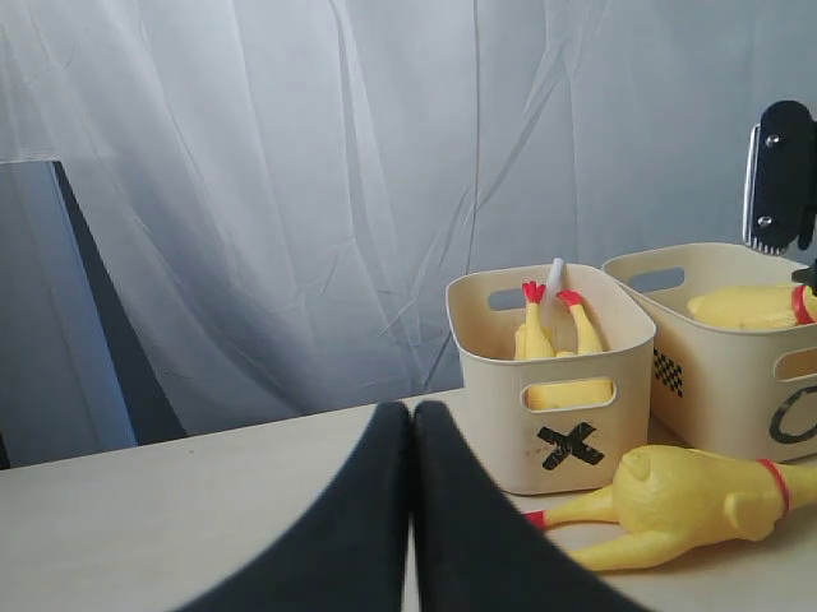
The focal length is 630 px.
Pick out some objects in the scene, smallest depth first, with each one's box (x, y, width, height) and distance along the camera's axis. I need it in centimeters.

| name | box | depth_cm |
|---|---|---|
| yellow rubber chicken | [527, 445, 290, 126] | 47.0 |
| beige plastic bin | [447, 264, 209, 231] | 55.5 |
| beige plastic bin | [603, 242, 214, 220] | 56.1 |
| yellow rubber chicken | [514, 282, 99, 129] | 66.2 |

